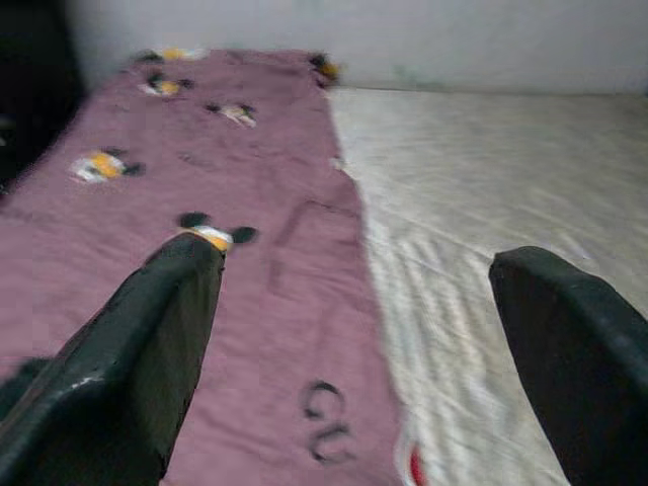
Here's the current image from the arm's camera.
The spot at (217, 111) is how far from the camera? 100.9cm
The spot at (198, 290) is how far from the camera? 8.2cm
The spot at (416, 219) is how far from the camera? 76.7cm
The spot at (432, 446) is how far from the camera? 44.2cm
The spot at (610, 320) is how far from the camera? 6.5cm
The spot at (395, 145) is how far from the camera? 100.5cm
